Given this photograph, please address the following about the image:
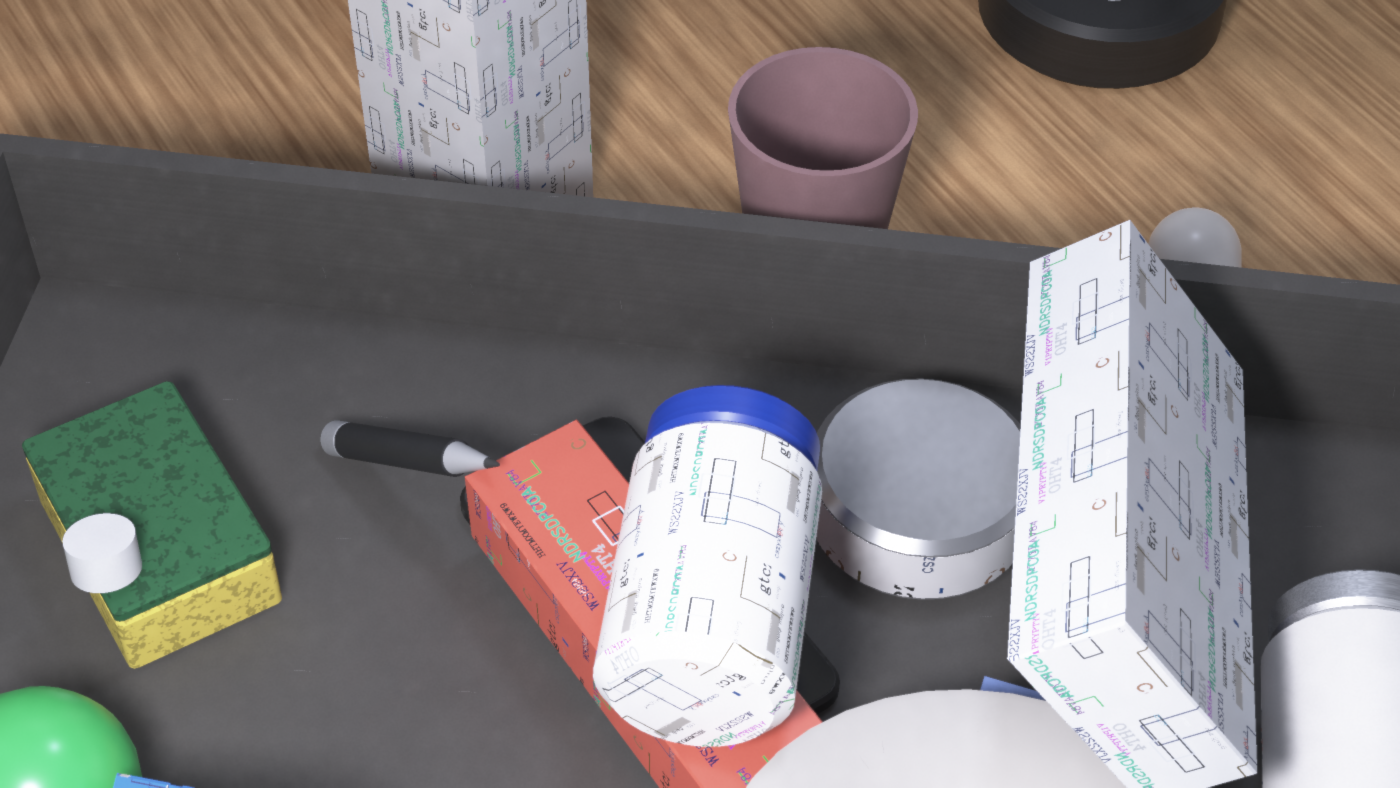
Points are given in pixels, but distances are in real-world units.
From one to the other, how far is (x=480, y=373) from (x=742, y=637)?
0.823 ft

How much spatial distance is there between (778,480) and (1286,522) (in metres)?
0.237

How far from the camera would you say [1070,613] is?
0.693 m

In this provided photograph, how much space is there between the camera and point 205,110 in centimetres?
104.0

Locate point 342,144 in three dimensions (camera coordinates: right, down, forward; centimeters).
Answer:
(-15.8, -11.0, 102.7)

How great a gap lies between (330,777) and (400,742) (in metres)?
0.027

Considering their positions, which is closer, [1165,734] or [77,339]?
[1165,734]

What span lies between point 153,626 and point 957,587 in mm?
291

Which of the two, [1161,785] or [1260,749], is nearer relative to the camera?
[1161,785]

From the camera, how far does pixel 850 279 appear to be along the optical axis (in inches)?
35.40

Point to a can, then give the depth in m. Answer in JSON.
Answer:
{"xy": [919, 488], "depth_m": 0.855}

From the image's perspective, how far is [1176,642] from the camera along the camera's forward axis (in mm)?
704

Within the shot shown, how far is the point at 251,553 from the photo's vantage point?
0.832m

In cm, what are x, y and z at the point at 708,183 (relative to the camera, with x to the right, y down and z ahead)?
(0.4, -9.2, 101.2)

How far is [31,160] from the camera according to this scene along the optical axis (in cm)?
91.5

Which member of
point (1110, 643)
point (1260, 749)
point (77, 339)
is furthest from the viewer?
point (77, 339)

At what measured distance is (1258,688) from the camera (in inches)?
33.09

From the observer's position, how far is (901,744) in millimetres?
761

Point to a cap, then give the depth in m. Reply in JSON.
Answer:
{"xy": [102, 553], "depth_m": 0.806}
